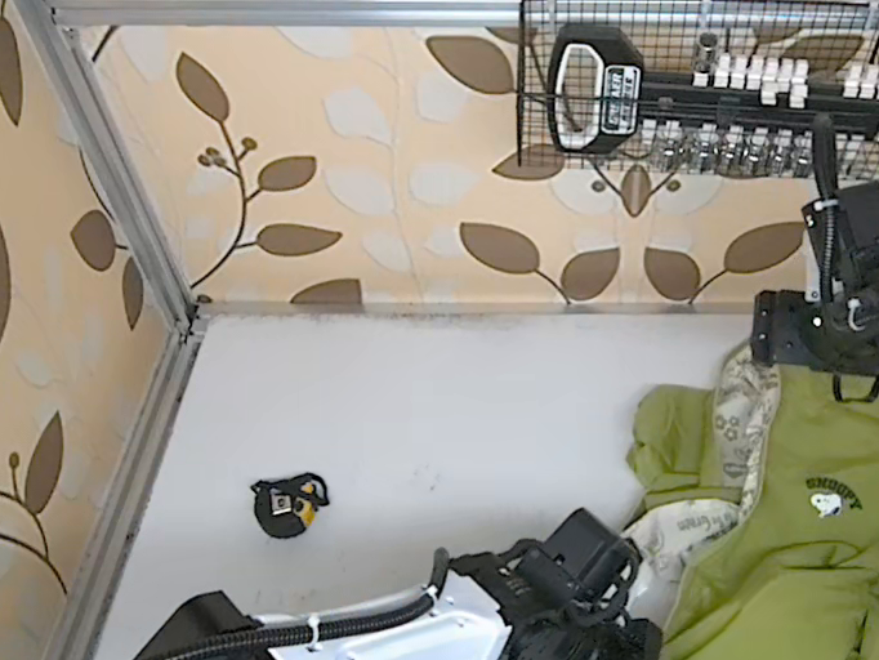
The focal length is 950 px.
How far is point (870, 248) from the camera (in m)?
0.708
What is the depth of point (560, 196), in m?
1.134
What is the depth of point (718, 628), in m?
0.863
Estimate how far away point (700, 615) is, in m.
0.897
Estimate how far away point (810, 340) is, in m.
0.809
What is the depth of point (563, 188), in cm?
112.3
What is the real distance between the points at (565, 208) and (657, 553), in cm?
44.0
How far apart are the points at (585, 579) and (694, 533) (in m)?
0.280
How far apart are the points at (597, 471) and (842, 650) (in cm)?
33.5
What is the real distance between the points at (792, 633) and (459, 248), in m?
0.621
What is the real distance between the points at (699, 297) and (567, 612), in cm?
63.2
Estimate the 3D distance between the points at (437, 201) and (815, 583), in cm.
61.8
